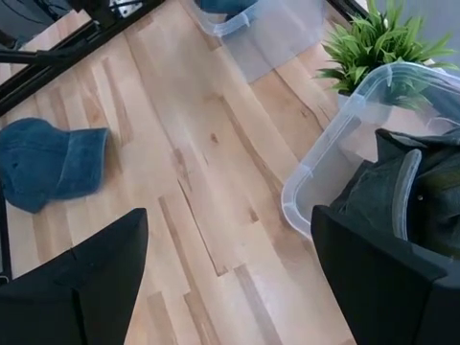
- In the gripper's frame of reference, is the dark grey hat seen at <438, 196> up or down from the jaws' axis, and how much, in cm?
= 5.5 down
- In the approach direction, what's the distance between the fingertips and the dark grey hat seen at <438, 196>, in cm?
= 13.9
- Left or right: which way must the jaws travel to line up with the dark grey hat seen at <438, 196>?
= right
